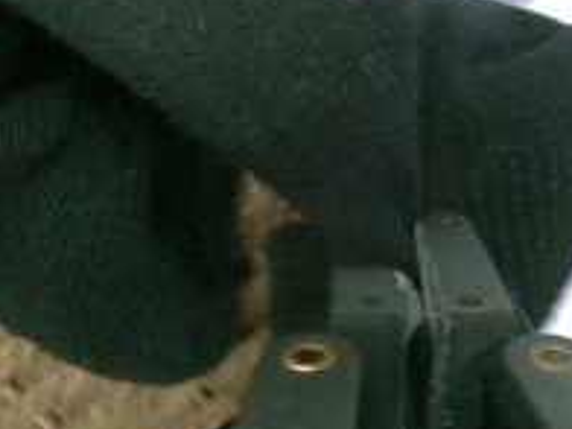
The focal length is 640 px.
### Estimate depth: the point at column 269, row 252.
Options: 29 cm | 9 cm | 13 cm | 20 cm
13 cm

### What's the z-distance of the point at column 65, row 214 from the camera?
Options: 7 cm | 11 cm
11 cm

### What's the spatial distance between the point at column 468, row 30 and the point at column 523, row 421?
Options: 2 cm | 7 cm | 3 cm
7 cm

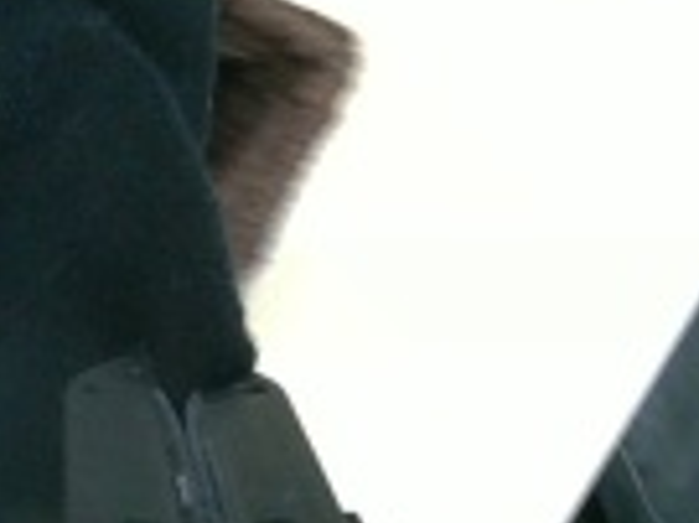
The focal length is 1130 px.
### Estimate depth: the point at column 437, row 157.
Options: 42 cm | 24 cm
42 cm

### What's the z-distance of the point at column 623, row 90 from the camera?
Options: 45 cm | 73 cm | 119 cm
45 cm

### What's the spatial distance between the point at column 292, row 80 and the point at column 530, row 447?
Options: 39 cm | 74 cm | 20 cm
20 cm

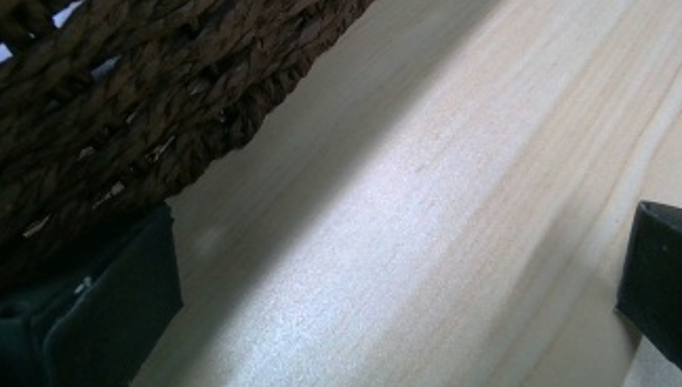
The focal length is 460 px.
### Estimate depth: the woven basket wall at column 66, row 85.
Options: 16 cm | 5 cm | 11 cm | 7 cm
7 cm

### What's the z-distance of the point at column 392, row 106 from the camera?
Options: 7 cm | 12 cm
12 cm

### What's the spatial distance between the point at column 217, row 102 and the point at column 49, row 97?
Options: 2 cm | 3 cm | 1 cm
3 cm

